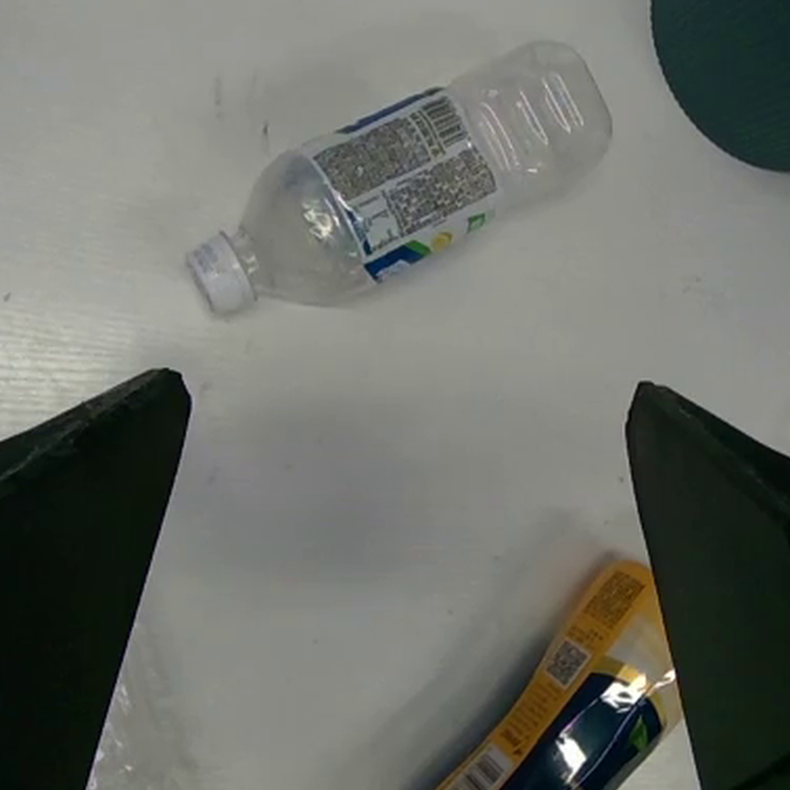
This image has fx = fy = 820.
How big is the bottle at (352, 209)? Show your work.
Physical span ≈ 19.4 cm
Opposite edges: (198, 281), (600, 95)
Span in the image = √((600 - 198)² + (281 - 95)²) = 443 px
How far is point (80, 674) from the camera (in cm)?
10.8
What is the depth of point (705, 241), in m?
0.457
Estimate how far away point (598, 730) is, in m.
0.345
